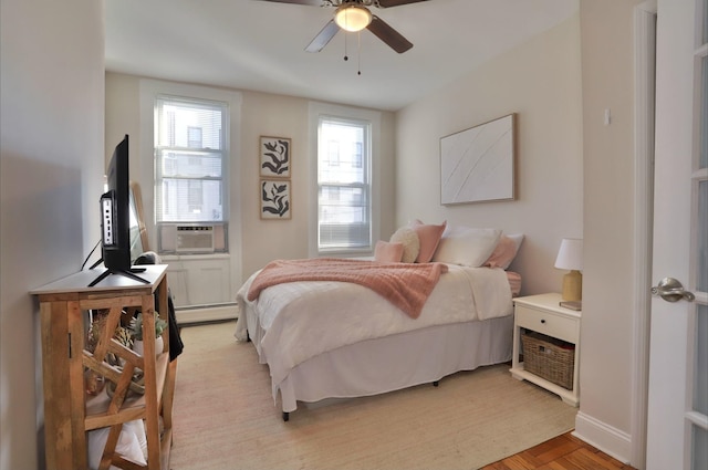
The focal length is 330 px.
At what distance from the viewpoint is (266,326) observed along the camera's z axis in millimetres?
2135

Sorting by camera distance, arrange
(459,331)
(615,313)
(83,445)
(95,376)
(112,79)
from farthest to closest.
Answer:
(112,79)
(459,331)
(615,313)
(95,376)
(83,445)

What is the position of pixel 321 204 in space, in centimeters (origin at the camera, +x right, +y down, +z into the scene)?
(-46, -43, 468)

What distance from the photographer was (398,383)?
2295mm

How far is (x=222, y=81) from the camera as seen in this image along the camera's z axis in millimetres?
3885

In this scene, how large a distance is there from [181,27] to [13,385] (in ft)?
9.38

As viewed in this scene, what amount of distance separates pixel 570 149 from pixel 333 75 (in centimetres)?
248

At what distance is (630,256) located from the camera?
1597 mm

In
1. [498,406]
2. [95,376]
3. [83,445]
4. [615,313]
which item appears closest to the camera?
[83,445]

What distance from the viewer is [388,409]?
210 cm

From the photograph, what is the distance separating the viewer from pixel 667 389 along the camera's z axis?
1194 millimetres

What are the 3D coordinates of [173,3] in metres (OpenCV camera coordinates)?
(-1.35, -1.73, 2.50)

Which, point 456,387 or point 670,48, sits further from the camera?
point 456,387

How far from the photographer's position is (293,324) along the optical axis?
1968 millimetres

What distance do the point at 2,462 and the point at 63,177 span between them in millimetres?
1050

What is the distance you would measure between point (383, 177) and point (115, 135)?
335 centimetres

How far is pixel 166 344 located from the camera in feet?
5.70

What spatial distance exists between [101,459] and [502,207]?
10.9ft

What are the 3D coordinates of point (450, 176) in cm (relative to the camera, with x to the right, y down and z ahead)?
(112, -68, 388)

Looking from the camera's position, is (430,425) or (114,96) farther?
(114,96)

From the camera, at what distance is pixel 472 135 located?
11.7ft

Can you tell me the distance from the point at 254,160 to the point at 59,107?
9.45 ft

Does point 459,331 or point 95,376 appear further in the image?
point 459,331
